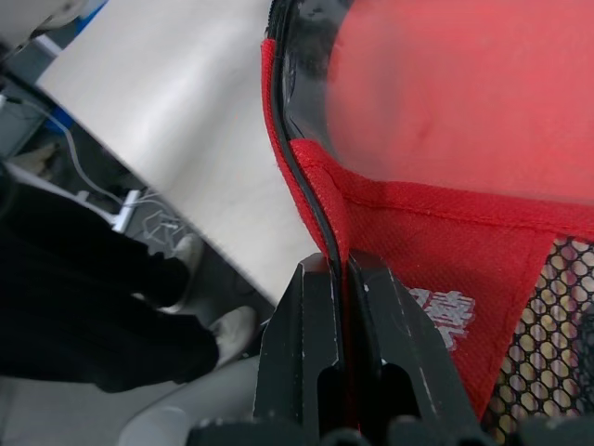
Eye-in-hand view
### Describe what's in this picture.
A dark gripper has hold of the black-trimmed edge of a red fabric item with clear plastic and mesh sections, with a white tabletop behind it and someone in dark trousers and light shoes at the left.

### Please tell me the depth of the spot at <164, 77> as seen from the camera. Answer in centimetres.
33.1

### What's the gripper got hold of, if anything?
The black-trimmed edge of a red fabric item

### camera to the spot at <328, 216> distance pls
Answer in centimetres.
8.8

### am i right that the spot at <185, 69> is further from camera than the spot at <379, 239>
yep

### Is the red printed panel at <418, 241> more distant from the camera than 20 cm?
nope

